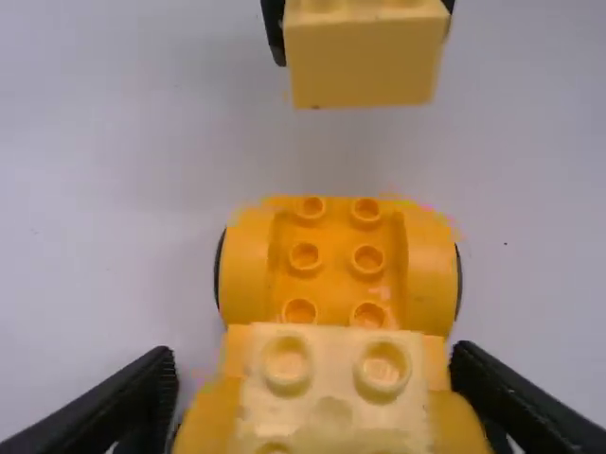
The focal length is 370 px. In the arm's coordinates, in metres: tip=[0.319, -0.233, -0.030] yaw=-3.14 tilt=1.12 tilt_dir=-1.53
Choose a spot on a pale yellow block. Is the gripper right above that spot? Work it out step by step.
Pale yellow block: at (330, 392)
Going straight down, the gripper lands at: (313, 364)
Error right in the picture ≈ 0.005 m
Error up in the picture ≈ -0.014 m
Picture right, in the arm's axes = (cos(yaw), sin(yaw)) = (cos(-3.14), sin(-3.14)) = (-1.000, -0.002)
Picture up, in the arm's axes = (-sin(yaw), cos(yaw)) = (0.002, -1.000)
Move = error right × picture right + error up × picture up = 0.005 × (-1.000, -0.002) + (-0.014) × (0.002, -1.000) = (-0.005, 0.014) m
Target = tip + move = (0.319, -0.233) + (-0.005, 0.014) = (0.314, -0.219) m
Distance to move = √((-0.005)² + 0.014²) = 0.015 m
Lined up (within 0.02 m)? 0.015 < 0.02, so yes
